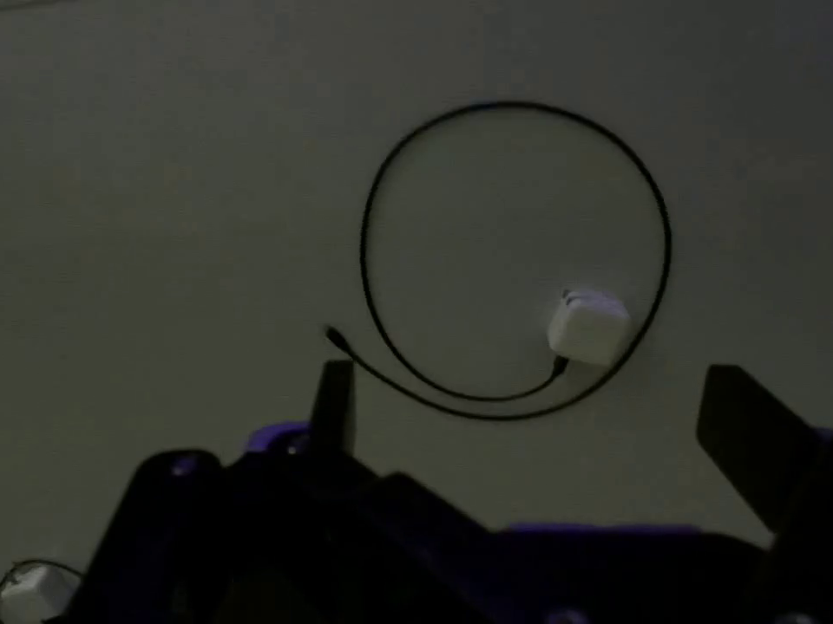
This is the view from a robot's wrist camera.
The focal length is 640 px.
Measure the width of the white charger at pixel (589,329) from the image. Report lengths in centimeters.
5.5 centimeters

